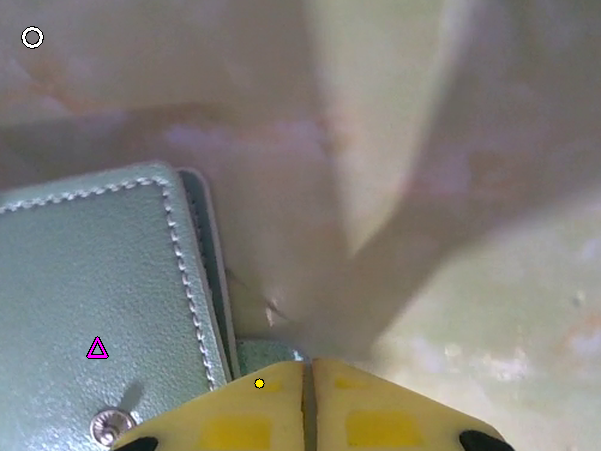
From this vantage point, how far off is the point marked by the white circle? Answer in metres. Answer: Approximately 0.099 meters
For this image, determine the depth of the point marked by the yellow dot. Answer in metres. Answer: Approximately 0.082 meters
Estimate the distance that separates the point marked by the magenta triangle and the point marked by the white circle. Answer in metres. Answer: Approximately 0.069 meters
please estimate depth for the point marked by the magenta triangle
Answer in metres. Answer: Approximately 0.101 meters
